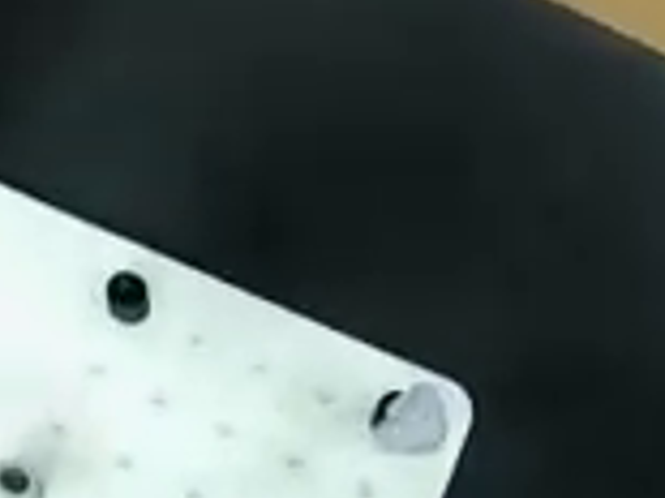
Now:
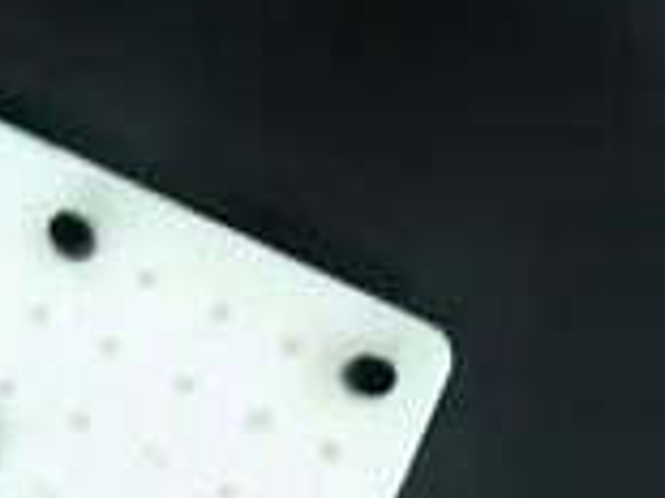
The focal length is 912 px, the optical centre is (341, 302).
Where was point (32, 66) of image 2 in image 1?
[95, 176]
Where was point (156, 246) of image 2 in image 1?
[203, 313]
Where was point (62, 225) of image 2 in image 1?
[118, 287]
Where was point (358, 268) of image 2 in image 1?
[388, 337]
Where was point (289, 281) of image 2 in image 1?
[325, 345]
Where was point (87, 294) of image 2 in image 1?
[139, 351]
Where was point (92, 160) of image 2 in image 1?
[147, 246]
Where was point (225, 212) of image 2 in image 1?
[263, 292]
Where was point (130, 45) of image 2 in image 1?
[180, 161]
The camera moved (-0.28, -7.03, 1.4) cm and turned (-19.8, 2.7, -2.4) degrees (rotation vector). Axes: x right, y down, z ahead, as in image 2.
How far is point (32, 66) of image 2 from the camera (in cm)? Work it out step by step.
Match in image 1: (95, 176)
Lens distortion: too large to triangulate
Estimated depth ~ 22.8 cm
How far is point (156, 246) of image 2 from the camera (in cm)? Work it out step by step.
Match in image 1: (203, 313)
Lens distortion: small
Corrected for the turn = (203, 313) rotated by (19.8, -2.7, 2.4) degrees = (155, -23)
Disparity in y = -23 - 246 = -269 px
Pixels from centre = -23 - 302 = -325 px
Depth = (focal length * move down - pixels from centre * move ahead) / disparity = (912 * (-7.03) - (-325) * 1.4) / (-269) = (-6411.36 - (-455)) / (-269) = -5956.36 / (-269) = 22.1 cm
